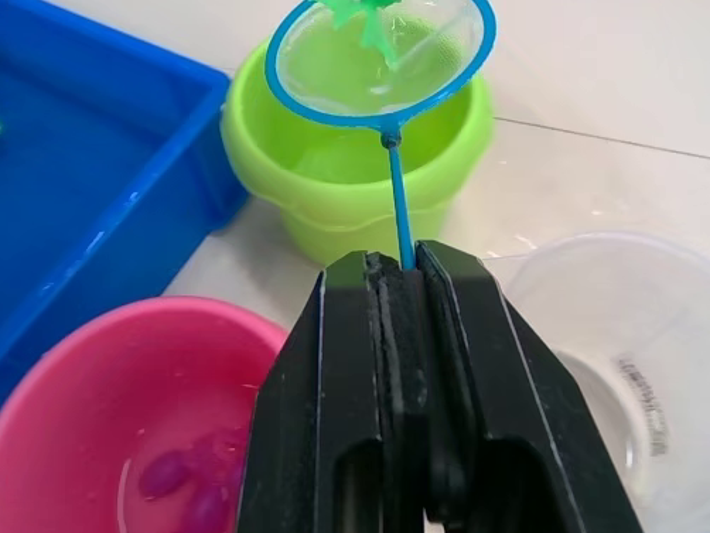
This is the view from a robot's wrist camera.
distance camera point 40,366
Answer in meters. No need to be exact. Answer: 0.19m
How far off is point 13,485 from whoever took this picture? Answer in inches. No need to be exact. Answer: 7in
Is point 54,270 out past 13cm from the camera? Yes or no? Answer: yes
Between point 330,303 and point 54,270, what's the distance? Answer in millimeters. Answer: 194mm
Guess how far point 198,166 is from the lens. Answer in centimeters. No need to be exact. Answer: 26cm
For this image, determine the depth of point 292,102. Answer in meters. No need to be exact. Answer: 0.18m
